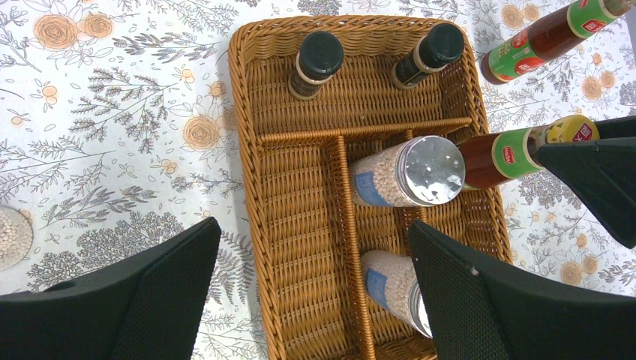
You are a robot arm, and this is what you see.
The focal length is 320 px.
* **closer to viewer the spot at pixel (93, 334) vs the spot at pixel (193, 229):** the spot at pixel (93, 334)
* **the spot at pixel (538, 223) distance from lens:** 18.7 inches
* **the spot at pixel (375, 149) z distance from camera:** 16.3 inches
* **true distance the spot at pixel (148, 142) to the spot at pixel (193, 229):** 11.0 inches
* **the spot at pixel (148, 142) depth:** 14.0 inches
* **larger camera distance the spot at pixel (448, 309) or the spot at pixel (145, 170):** the spot at pixel (145, 170)
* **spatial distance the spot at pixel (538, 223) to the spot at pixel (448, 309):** 18.3 inches
